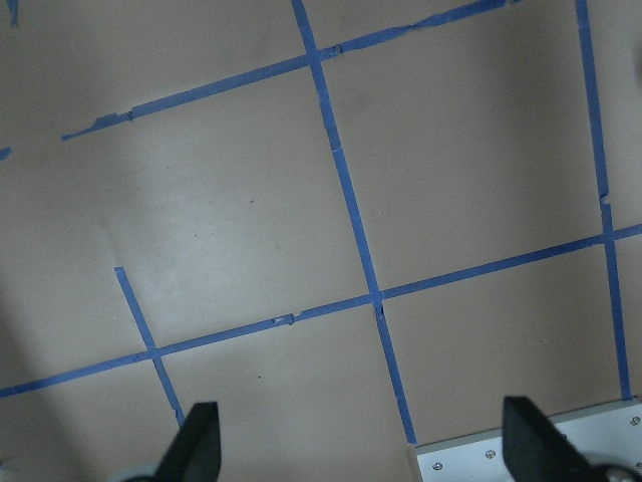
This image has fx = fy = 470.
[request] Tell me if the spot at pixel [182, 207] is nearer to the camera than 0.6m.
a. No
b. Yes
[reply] b.
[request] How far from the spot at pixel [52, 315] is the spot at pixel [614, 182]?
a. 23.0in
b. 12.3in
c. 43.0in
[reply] a.
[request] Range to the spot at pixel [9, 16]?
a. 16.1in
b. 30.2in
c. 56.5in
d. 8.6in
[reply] a.
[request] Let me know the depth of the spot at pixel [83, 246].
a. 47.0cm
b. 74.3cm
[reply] a.
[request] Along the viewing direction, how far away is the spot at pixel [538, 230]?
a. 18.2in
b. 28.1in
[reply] a.
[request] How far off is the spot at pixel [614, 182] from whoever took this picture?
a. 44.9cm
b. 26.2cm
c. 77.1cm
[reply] a.
